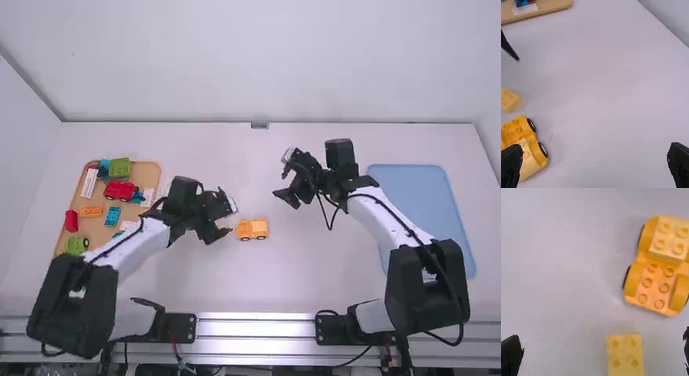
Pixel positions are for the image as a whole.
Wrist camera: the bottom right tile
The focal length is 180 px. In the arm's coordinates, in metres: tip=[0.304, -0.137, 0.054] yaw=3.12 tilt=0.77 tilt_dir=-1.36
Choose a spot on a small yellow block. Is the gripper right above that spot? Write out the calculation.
Small yellow block: at (625, 361)
Spot straight below the gripper: (619, 338)
Error right in the image ≈ 0.005 m
Error up in the image ≈ -0.018 m
Image right, in the arm's axes = (cos(yaw), sin(yaw)) = (cos(3.12), sin(3.12)) = (-1.000, 0.022)
Image up, in the arm's axes = (-sin(yaw), cos(yaw)) = (-0.022, -1.000)
Move = error right × image right + error up × image up = 0.005 × (-1.000, 0.022) + (-0.018) × (-0.022, -1.000) = (-0.005, 0.018) m
Target = tip + move = (0.304, -0.137) + (-0.005, 0.018) = (0.299, -0.119) m
Length of the move = √((-0.005)² + 0.018²) = 0.019 m
Lined up (within 0.02 m)? 0.019 < 0.02, so yes
